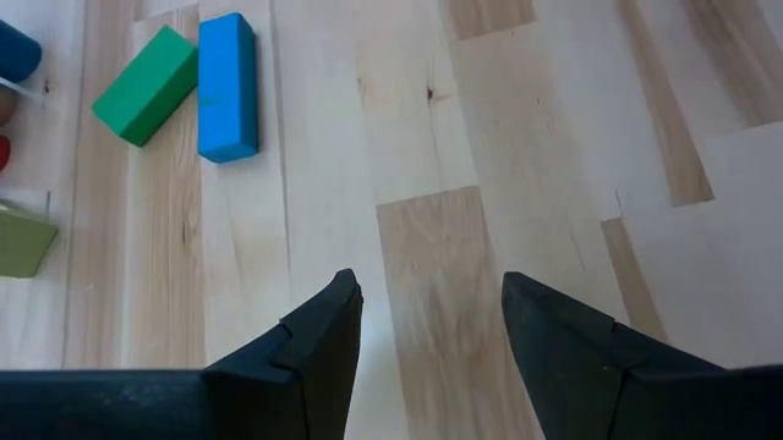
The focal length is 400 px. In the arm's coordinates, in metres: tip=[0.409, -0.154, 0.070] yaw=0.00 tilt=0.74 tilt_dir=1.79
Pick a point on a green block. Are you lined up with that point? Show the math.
Green block: pixel (155, 81)
Going straight down, the gripper lands at: (447, 319)
Gap right in the picture ≈ -0.141 m
Gap up in the picture ≈ 0.120 m
Picture right, in the arm's axes = (cos(yaw), sin(yaw)) = (cos(0.00), sin(0.00)) = (1.000, 0.000)
Picture up, in the arm's axes = (-sin(yaw), cos(yaw)) = (0.000, 1.000)
Move = gap right · picture right + gap up · picture up = -0.141 · (1.000, 0.000) + 0.120 · (0.000, 1.000) = (-0.141, 0.120) m
Goal = tip + move = (0.409, -0.154) + (-0.141, 0.120) = (0.268, -0.034) m
Distance to move = √((-0.141)² + 0.120²) = 0.185 m
Lined up (within 0.02 m)? 0.185 ≥ 0.02, so no
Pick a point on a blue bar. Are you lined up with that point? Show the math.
Blue bar: pixel (226, 38)
Going straight down, the gripper lands at: (447, 319)
Gap right in the picture ≈ -0.102 m
Gap up in the picture ≈ 0.139 m
Picture right, in the arm's axes = (cos(yaw), sin(yaw)) = (cos(0.00), sin(0.00)) = (1.000, 0.000)
Picture up, in the arm's axes = (-sin(yaw), cos(yaw)) = (0.000, 1.000)
Move = gap right · picture right + gap up · picture up = -0.102 · (1.000, 0.000) + 0.139 · (0.000, 1.000) = (-0.102, 0.139) m
Goal = tip + move = (0.409, -0.154) + (-0.102, 0.139) = (0.307, -0.015) m
Distance to move = √((-0.102)² + 0.139²) = 0.172 m
Lined up (within 0.02 m)? 0.172 ≥ 0.02, so no
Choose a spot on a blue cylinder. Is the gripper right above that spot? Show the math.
Blue cylinder: pixel (20, 48)
Going straight down, the gripper lands at: (447, 319)
Gap right in the picture ≈ -0.242 m
Gap up in the picture ≈ 0.160 m
Picture right, in the arm's axes = (cos(yaw), sin(yaw)) = (cos(0.00), sin(0.00)) = (1.000, 0.000)
Picture up, in the arm's axes = (-sin(yaw), cos(yaw)) = (0.000, 1.000)
Move = gap right · picture right + gap up · picture up = -0.242 · (1.000, 0.000) + 0.160 · (0.000, 1.000) = (-0.242, 0.160) m
Goal = tip + move = (0.409, -0.154) + (-0.242, 0.160) = (0.167, 0.006) m
Distance to move = √((-0.242)² + 0.160²) = 0.290 m
Lined up (within 0.02 m)? 0.290 ≥ 0.02, so no
